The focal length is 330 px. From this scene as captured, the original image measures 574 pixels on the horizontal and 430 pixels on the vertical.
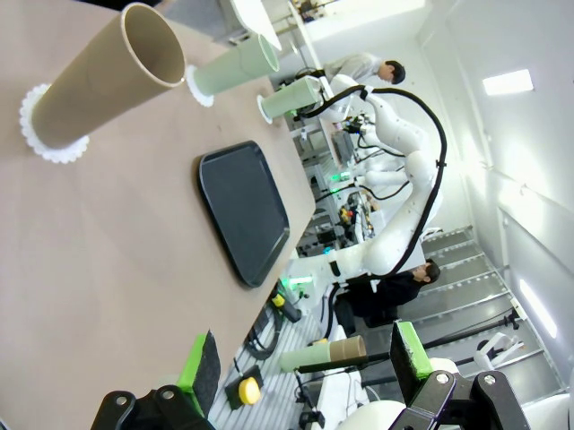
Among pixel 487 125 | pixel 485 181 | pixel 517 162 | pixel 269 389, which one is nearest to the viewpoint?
pixel 269 389

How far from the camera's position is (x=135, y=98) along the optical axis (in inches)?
9.38

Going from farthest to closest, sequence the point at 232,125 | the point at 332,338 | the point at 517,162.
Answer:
1. the point at 517,162
2. the point at 332,338
3. the point at 232,125

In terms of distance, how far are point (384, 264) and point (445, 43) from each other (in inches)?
163.49

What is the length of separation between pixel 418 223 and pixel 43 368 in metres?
0.995

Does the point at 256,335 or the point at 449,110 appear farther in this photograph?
the point at 449,110

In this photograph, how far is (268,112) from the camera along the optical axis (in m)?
0.981

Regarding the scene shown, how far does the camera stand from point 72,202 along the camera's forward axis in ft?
0.947

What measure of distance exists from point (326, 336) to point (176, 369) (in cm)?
98.6

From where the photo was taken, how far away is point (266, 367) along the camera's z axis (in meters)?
0.841

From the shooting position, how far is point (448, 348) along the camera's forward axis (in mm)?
3184

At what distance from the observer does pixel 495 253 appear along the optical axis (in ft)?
13.020

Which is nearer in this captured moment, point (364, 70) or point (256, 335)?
point (256, 335)

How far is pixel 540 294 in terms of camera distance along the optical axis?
9.254ft

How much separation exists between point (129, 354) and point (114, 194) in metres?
0.185

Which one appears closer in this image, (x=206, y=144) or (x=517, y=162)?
(x=206, y=144)

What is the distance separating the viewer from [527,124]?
2478mm

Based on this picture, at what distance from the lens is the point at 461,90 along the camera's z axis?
3.762m

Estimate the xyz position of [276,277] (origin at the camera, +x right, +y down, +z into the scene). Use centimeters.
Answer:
(-2.2, 12.6, 71.7)

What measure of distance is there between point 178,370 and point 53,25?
0.470 meters

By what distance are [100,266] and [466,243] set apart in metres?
5.468

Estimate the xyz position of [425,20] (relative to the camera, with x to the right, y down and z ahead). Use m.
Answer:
(1.999, -2.883, 3.792)

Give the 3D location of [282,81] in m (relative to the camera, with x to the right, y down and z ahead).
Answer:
(-0.061, -1.825, 4.033)
